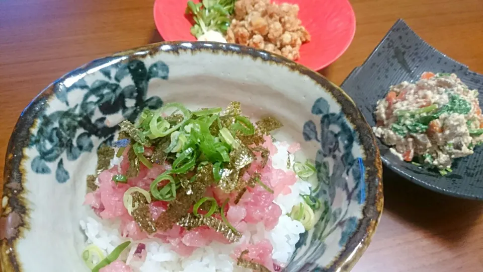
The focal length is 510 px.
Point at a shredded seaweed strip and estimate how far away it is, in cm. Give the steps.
Pixel: (185, 199)
Edge pixels: (159, 229), (212, 165)
Span in the image = √((212 - 159)² + (229 - 165)²) = 83 px
Real span ≈ 3.4 cm
Depth = focal length × real span / span in the image = 510 × 3.4 / 83 = 20.9 cm
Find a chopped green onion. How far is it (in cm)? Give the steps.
Pixel: (164, 124)
Edge pixels: (151, 132), (185, 108)
Span in the image = √((185 - 151)² + (132 - 108)²) = 42 px
Real span ≈ 1.8 cm
Depth = focal length × real span / span in the image = 510 × 1.8 / 42 = 21.9 cm
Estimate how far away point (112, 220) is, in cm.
23.1
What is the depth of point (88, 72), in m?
0.227
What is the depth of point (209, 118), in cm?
22.5
